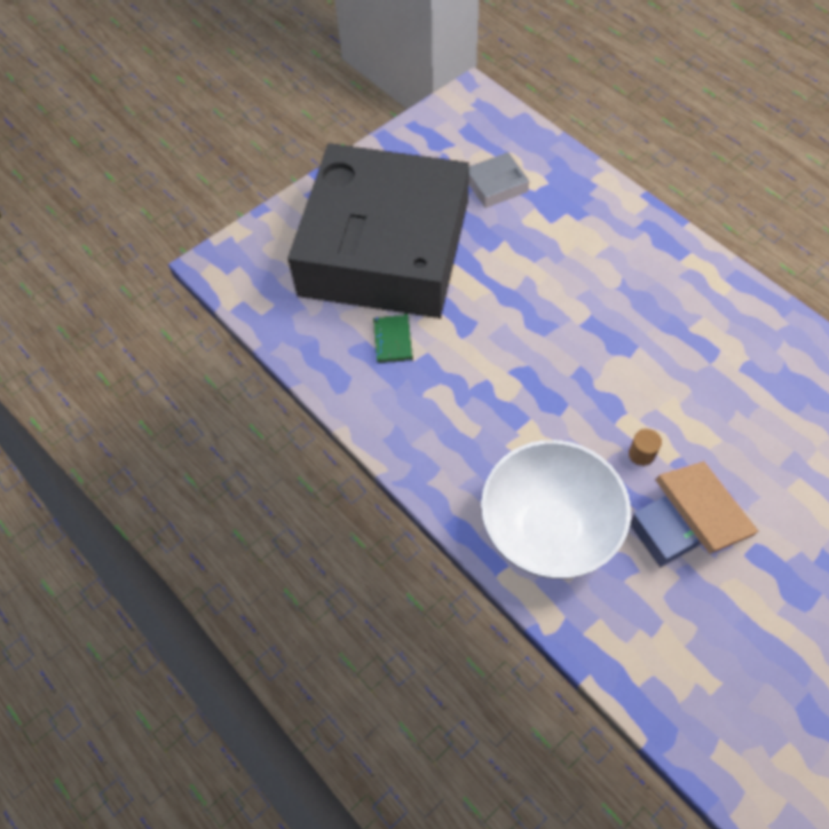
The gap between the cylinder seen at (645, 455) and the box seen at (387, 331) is 28.7 centimeters.
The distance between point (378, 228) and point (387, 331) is 13.0 centimeters.
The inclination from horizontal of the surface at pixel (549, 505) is 2°.
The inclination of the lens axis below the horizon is 61°.
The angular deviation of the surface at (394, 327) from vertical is 90°.
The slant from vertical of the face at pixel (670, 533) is 90°.
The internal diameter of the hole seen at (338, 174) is 4.4 centimeters.
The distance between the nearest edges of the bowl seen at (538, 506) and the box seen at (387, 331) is 20.0 centimeters.
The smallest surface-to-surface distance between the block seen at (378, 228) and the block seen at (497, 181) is 1.6 centimeters.
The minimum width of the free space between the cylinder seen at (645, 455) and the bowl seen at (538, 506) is 5.4 centimeters.
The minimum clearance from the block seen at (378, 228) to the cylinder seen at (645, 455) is 29.2 centimeters.
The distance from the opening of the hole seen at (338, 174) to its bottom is 1.2 centimeters.
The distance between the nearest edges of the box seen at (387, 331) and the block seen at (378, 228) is 0.7 centimeters.
